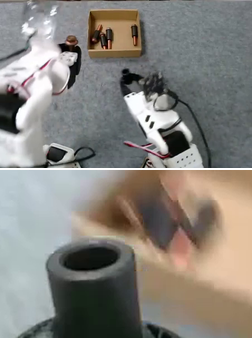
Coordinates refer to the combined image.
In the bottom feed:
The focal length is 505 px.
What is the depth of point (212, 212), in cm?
37.7
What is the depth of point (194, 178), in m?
0.406
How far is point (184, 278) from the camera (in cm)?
29.2
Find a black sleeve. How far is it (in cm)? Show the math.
Location: (97, 321)
Endpoints: (55, 330), (142, 320)
Span in pixels = sqrt((142 - 55)**2 + (330 - 320)**2) = 88 px
Physical span ~ 2.1 cm
Distance = focal length * physical span / span in pixels = 505 * 2.1 / 88 = 12.1 cm
